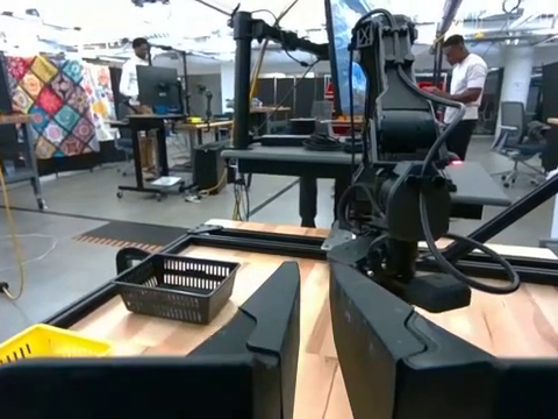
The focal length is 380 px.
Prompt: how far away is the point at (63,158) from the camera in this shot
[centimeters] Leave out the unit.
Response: 552

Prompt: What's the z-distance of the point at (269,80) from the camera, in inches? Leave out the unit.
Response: 204

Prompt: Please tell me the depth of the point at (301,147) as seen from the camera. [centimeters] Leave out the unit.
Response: 119

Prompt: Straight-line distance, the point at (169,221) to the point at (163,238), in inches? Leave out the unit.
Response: 17

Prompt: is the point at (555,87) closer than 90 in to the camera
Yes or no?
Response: no

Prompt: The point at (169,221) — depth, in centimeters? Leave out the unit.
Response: 363

